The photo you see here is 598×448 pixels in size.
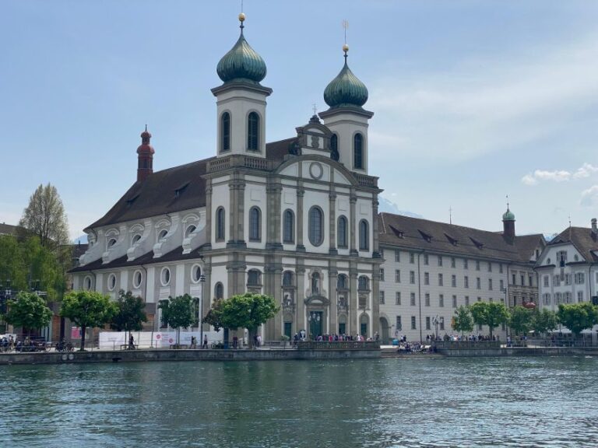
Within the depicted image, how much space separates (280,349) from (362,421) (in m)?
41.5

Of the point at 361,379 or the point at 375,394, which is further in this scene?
the point at 361,379

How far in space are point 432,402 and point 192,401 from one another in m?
10.6

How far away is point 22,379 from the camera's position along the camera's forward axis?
5138 centimetres

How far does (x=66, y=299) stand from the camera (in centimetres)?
7619

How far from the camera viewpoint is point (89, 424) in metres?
34.6

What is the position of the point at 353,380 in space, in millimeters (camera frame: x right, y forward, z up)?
(3040, 54281, -8814)

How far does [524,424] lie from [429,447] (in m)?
7.15

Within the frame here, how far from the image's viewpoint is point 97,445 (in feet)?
99.1

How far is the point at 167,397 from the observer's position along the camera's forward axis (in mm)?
42938

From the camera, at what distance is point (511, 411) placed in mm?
40094

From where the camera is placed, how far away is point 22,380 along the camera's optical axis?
50.9 meters

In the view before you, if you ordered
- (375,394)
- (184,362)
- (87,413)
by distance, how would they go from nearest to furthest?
1. (87,413)
2. (375,394)
3. (184,362)

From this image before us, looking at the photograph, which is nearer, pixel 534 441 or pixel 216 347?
pixel 534 441

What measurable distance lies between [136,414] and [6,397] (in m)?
8.14

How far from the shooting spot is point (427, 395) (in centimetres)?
4634

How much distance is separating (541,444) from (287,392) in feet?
56.8

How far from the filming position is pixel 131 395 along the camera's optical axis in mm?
44031

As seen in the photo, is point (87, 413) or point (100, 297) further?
point (100, 297)

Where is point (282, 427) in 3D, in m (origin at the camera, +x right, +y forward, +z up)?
(-0.59, 34.03, -7.17)

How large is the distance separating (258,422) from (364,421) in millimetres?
3995

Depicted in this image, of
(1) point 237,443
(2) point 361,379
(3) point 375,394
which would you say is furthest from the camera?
(2) point 361,379

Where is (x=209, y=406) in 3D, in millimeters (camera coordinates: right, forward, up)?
(-3682, 39906, -7541)
